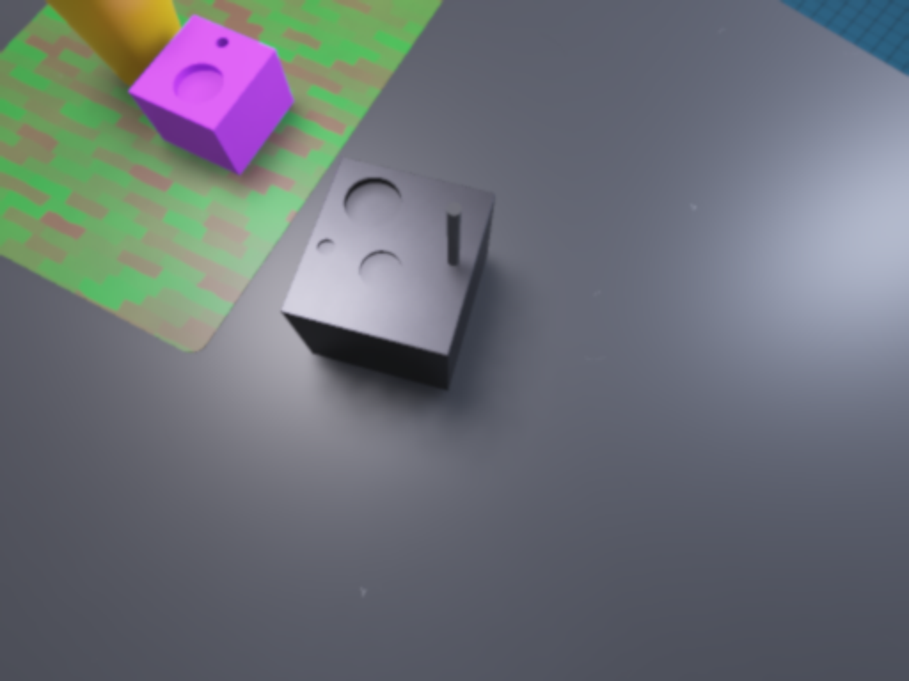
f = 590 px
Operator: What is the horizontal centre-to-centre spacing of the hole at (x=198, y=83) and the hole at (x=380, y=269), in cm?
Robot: 18.5 centimeters
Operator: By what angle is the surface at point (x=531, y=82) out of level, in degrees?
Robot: 0 degrees
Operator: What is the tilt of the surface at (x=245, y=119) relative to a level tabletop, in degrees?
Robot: 90 degrees
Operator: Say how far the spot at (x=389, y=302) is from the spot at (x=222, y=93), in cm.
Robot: 18.8 centimeters
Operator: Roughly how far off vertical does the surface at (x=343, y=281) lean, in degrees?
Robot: 90 degrees
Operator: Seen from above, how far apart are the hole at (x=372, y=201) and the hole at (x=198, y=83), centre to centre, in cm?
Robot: 15.3 centimeters
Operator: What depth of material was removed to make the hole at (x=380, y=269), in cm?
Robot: 0.3 centimeters
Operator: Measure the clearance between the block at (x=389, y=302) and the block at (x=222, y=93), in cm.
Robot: 9.1 centimeters
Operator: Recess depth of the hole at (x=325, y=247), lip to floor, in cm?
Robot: 0.3 centimeters
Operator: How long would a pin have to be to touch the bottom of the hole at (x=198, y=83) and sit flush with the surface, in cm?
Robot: 0.6 centimeters
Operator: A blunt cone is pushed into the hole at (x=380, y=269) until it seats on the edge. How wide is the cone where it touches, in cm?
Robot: 2.2 centimeters
